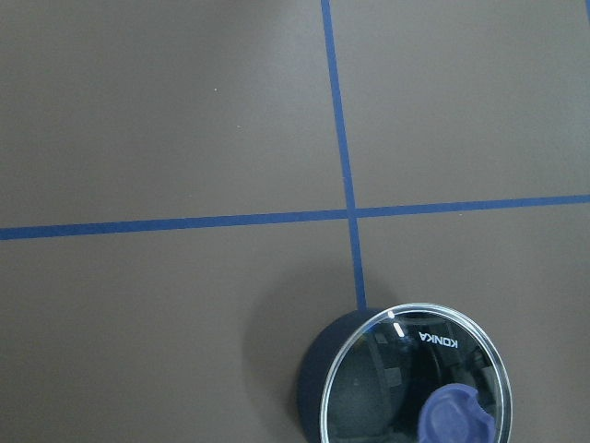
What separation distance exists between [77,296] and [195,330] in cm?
10.6

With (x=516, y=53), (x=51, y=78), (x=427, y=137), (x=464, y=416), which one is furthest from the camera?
(x=516, y=53)

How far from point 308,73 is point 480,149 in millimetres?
223

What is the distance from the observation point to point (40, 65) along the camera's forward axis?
389 millimetres

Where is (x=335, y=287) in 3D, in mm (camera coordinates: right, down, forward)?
(41, 65, 436)

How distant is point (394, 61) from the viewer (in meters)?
0.490

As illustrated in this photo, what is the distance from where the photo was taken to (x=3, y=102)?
377 millimetres

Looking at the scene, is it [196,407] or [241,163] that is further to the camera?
[241,163]

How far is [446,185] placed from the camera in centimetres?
48.7

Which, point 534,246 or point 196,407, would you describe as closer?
point 196,407

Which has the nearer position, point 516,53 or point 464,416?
point 464,416

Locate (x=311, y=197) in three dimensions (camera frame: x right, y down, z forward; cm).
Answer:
(1.7, -2.7, 44.2)

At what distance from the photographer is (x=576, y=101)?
1.825 feet

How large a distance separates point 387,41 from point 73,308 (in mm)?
428

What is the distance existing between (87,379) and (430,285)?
1.132 ft

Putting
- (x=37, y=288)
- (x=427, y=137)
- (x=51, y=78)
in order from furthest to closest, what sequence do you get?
1. (x=427, y=137)
2. (x=51, y=78)
3. (x=37, y=288)

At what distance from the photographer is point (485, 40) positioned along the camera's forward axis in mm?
530

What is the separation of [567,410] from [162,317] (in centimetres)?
46.1

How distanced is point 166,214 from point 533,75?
482 millimetres

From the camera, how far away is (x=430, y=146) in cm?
48.8

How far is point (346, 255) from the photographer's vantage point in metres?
0.444

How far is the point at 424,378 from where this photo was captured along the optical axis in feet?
1.375

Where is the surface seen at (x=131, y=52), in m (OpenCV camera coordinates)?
(-0.158, -0.165, 0.413)
